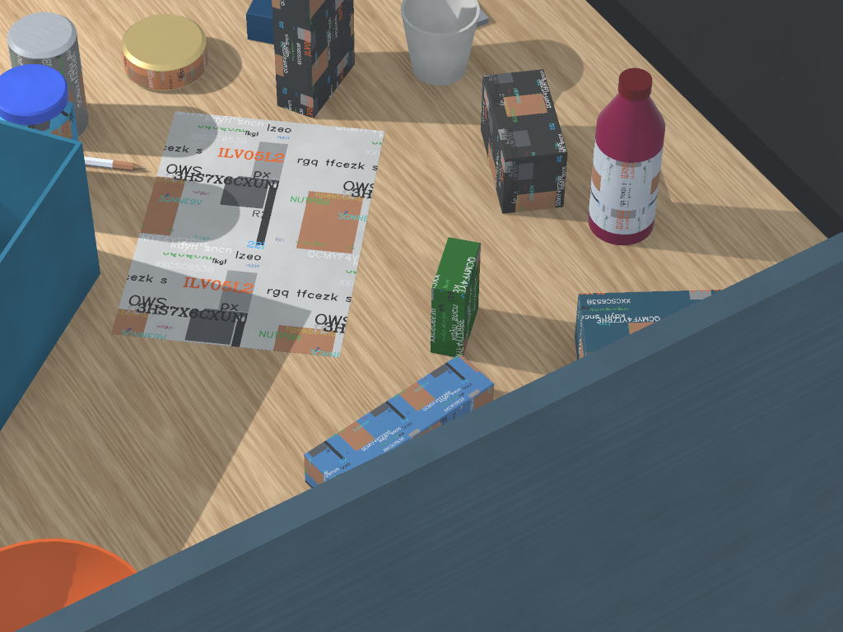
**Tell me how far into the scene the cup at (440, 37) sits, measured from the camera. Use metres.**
2.28

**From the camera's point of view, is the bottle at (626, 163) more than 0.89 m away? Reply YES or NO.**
YES.

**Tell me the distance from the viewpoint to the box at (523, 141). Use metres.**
2.18

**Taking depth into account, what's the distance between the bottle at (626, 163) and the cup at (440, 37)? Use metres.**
0.27

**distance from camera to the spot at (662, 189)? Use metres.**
2.25

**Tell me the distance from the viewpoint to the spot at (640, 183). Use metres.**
2.14

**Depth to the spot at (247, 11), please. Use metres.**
2.36

